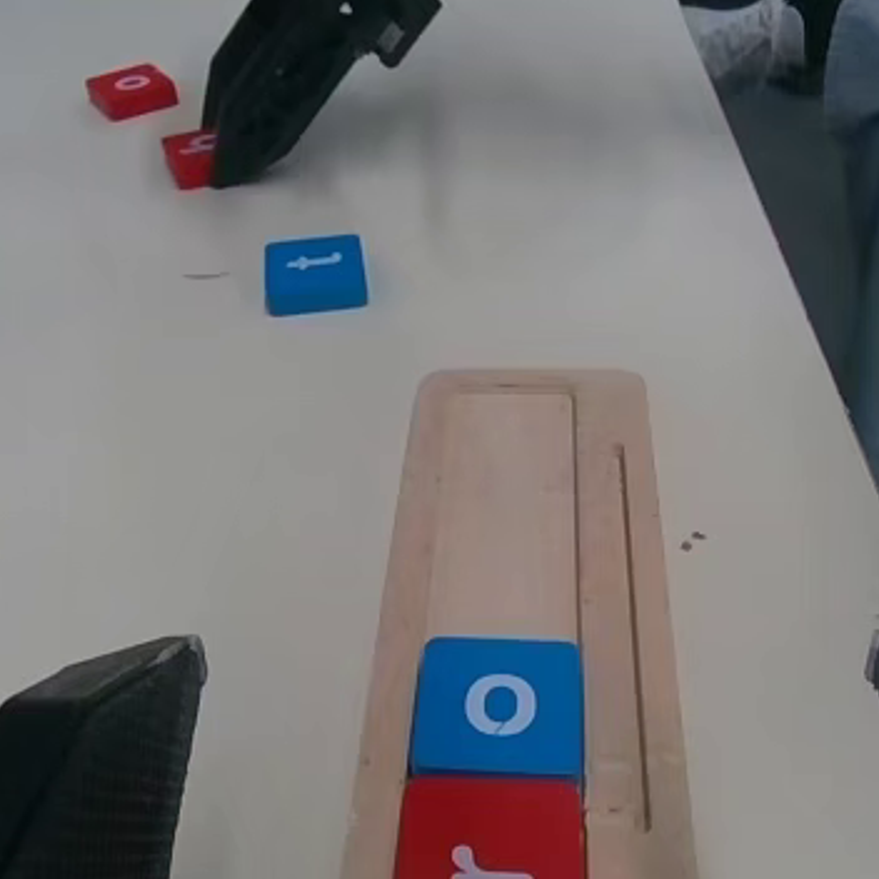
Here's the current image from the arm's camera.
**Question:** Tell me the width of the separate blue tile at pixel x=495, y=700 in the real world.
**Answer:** around 31 mm

